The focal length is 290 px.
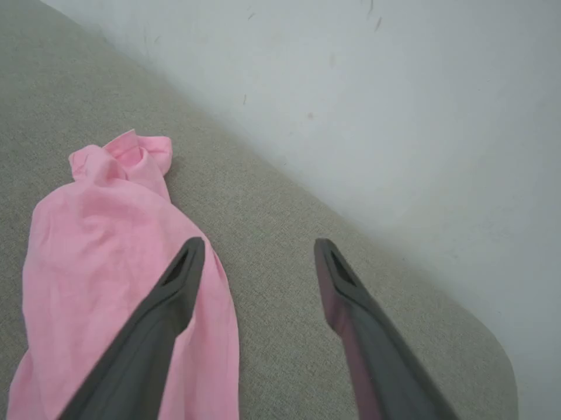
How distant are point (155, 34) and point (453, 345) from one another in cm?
70.6

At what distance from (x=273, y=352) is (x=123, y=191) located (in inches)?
7.45

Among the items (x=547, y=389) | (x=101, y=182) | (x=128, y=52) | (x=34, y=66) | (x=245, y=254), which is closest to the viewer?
(x=101, y=182)

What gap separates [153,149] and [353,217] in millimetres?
360

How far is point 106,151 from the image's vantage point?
26.4 cm

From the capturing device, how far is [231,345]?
22.6 cm

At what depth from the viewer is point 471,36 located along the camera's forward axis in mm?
310

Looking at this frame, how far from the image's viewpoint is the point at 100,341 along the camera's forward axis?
0.581 feet

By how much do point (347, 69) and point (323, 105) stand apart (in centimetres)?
6.4

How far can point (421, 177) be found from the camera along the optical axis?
427 mm

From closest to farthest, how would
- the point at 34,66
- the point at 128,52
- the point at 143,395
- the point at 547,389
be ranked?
the point at 143,395
the point at 34,66
the point at 547,389
the point at 128,52

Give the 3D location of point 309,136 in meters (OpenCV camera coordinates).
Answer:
(0.048, -0.123, 0.489)

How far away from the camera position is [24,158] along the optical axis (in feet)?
0.87

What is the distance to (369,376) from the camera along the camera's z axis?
0.06 metres

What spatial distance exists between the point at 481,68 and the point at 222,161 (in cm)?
31.6

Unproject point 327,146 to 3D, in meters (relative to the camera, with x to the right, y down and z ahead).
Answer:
(0.077, -0.104, 0.481)

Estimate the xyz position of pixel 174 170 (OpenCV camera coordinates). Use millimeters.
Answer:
(-126, -47, 334)

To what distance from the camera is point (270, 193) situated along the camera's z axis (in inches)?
14.77

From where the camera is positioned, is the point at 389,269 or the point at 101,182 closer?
the point at 101,182

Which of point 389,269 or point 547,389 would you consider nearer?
point 389,269

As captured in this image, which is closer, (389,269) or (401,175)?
(389,269)

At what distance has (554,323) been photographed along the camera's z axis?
1.441ft

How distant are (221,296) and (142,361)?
186 millimetres
